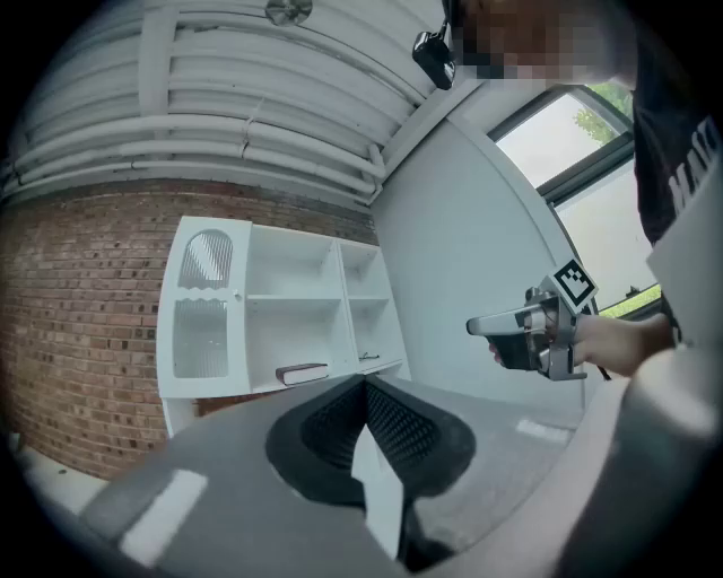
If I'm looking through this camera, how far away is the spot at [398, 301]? around 123.3cm
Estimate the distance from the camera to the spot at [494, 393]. around 64.5cm
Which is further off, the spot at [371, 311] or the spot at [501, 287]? the spot at [371, 311]
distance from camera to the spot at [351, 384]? around 9.6cm
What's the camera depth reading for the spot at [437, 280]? around 97.8cm
